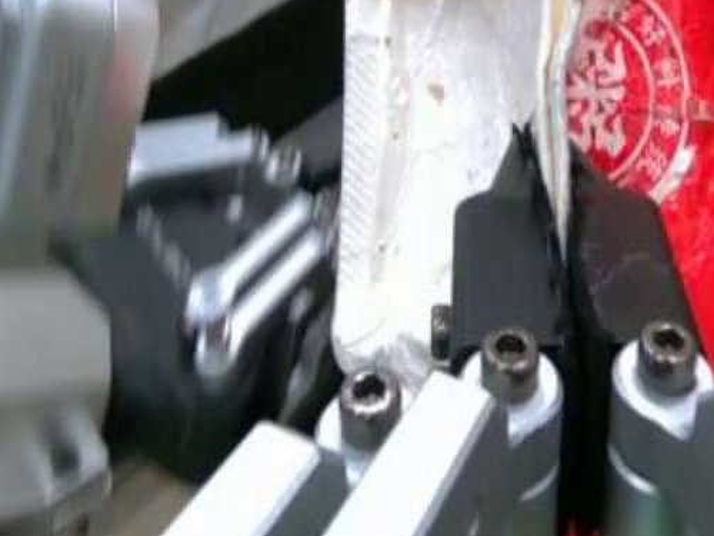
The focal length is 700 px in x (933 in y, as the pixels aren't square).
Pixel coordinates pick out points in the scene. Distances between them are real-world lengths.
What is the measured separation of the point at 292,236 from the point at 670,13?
0.116m

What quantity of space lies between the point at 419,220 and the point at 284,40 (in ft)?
1.826

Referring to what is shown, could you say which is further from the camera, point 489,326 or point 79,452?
point 79,452

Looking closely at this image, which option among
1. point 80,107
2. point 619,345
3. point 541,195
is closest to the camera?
point 619,345

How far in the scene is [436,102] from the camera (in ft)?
0.532

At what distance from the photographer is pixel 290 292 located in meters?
0.205

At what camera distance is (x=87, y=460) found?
0.188 m

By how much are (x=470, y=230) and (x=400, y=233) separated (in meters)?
0.050

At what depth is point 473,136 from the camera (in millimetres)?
156

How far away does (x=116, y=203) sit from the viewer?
7.50 inches

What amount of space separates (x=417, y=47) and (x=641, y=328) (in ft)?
0.296

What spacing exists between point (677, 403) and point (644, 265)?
23 millimetres

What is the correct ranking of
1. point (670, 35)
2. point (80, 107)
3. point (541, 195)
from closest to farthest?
1. point (541, 195)
2. point (670, 35)
3. point (80, 107)

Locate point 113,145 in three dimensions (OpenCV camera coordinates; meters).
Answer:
(-0.058, -0.023, 0.182)

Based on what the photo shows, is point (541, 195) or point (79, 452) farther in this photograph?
point (79, 452)

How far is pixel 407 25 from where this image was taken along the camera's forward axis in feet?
0.550

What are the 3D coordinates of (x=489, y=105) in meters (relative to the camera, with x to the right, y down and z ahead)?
(0.030, -0.027, 0.154)

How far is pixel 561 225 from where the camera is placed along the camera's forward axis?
11.3 cm

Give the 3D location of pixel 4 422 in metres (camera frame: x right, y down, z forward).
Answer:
(-0.078, 0.026, 0.177)

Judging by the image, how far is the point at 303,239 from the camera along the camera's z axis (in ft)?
0.697

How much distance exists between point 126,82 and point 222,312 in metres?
0.049

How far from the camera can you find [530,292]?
0.102 metres

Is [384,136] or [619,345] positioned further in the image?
[384,136]
